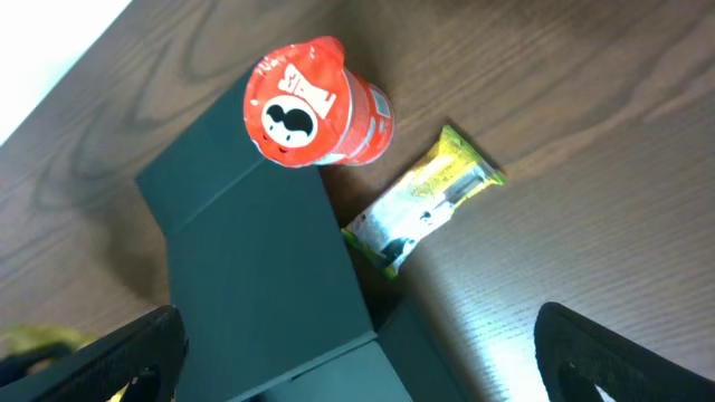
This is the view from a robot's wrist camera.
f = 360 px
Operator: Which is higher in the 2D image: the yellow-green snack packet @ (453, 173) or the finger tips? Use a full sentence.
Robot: In the 2D image, the yellow-green snack packet @ (453, 173) appears higher than the finger tips.
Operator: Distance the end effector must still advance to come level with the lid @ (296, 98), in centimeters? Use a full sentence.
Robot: Looking down the gripper's axis, the fingertips are behind the lid @ (296, 98) by 14.5 centimeters.
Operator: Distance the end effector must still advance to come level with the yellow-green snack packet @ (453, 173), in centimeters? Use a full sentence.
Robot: Looking down the gripper's axis, the fingertips are behind the yellow-green snack packet @ (453, 173) by 16.8 centimeters.
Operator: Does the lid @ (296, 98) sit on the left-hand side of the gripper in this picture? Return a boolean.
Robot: true
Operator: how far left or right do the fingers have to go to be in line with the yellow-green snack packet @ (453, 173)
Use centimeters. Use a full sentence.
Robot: Seen from the wrist camera, the yellow-green snack packet @ (453, 173) is offset from the fingertips by 6.8 centimeters to the right.
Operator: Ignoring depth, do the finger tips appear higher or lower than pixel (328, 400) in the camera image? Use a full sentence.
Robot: The finger tips are higher in the camera image.
